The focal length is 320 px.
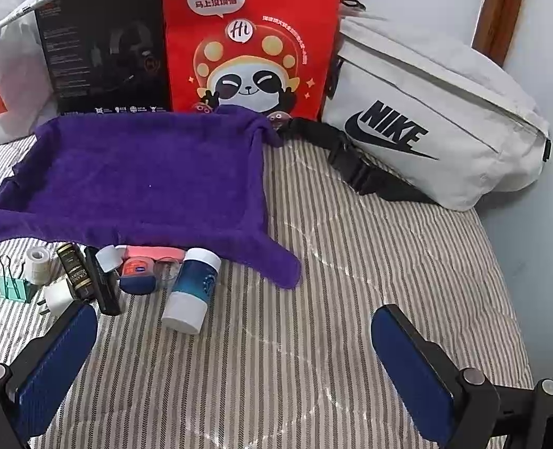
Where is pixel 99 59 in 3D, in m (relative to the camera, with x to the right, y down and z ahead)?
(-0.259, -0.249, 0.382)

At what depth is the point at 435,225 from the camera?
400 mm

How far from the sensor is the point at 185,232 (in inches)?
11.87

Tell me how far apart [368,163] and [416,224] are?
0.10 metres

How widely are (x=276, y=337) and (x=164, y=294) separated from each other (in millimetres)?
116

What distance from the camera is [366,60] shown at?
14.99 inches

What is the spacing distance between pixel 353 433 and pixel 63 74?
1.979ft

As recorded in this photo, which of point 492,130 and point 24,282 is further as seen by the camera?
point 492,130

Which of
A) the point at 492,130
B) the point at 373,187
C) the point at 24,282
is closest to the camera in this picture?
the point at 24,282

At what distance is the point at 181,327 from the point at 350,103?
1.184 ft

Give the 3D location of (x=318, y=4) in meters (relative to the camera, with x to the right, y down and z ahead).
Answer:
(0.063, -0.280, 0.342)

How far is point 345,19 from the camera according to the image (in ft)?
1.19

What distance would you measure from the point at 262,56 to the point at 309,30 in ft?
0.24

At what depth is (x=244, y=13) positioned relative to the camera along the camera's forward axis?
34.9cm

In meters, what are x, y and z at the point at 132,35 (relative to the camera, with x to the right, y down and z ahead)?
(-0.196, -0.268, 0.364)

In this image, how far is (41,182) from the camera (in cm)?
35.8

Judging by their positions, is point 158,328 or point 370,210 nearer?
point 158,328

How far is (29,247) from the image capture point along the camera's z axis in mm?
299

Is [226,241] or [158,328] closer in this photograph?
[158,328]

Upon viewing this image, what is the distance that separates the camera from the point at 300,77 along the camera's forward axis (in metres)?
0.42

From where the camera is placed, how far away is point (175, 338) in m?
0.27

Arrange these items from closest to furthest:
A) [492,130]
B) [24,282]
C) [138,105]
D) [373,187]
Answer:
1. [24,282]
2. [492,130]
3. [373,187]
4. [138,105]

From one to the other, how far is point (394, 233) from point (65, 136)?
1.615 feet
